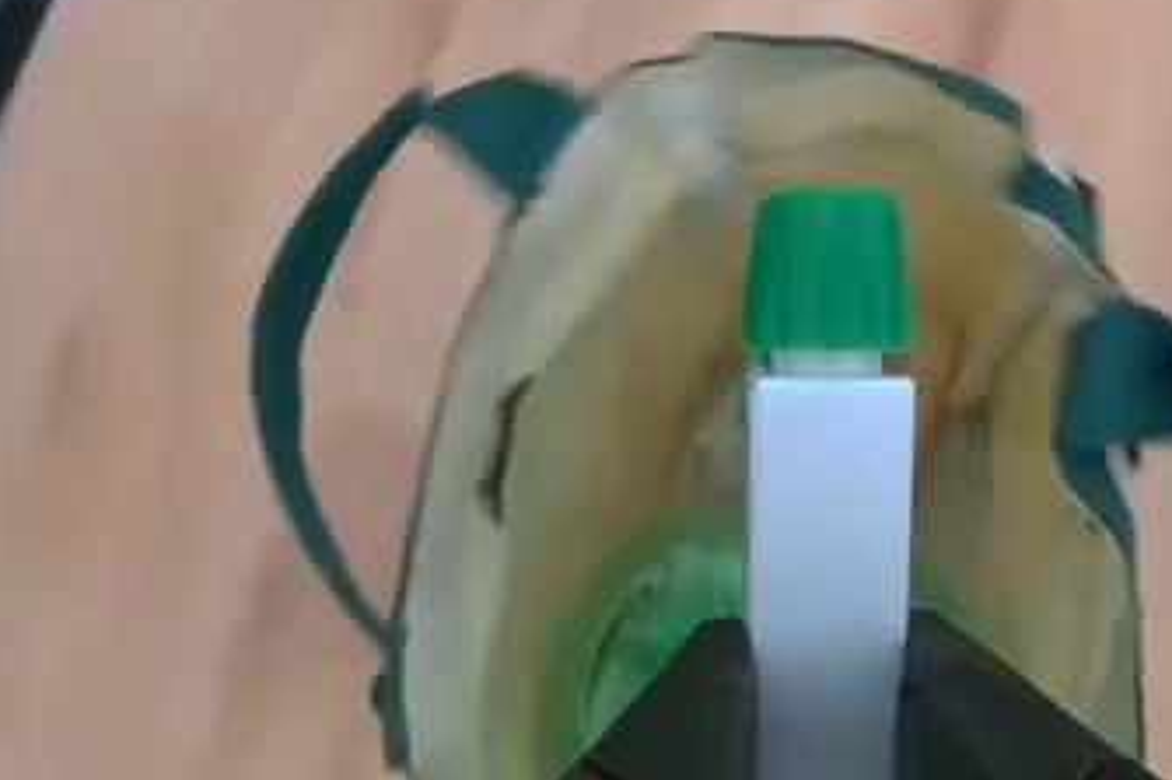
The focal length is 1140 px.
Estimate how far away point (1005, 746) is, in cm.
7.6
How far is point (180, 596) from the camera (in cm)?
34.7
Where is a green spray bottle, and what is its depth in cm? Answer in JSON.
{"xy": [799, 501], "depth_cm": 9.5}
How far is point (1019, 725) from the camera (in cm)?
8.1
